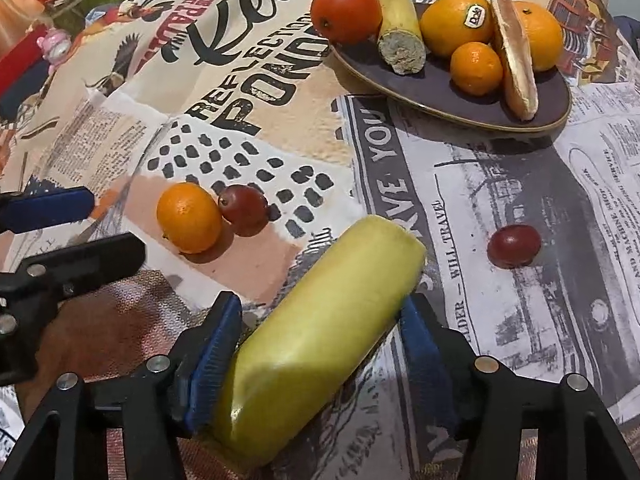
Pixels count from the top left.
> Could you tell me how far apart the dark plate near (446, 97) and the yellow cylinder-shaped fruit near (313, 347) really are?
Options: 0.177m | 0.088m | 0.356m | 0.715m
0.177m
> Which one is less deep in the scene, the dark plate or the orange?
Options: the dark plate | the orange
the orange
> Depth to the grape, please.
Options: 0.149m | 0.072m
0.149m
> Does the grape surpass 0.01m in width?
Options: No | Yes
Yes
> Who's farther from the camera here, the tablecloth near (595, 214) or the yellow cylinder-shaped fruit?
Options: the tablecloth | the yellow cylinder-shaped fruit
the tablecloth
